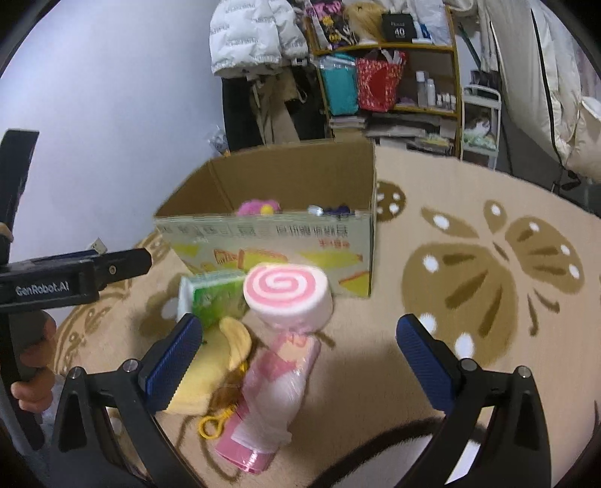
> Tell me whether the spot at 403,139 is closer to the camera than the spot at 206,356.
no
> What's the z-distance of the spot at 370,339 from the camera? Use inches.
7.9 inches
> What is the distance between the camera and the spot at 196,250? Use inches.
9.9 inches
> Need the farther of the spot at 205,107 and the spot at 267,301 from the camera.
the spot at 205,107
> How far does the camera sit from the spot at 357,133? Use inches.
42.0 inches
> Estimate the true distance between the spot at 206,356 and the spot at 267,301. Use inches.
3.0 inches
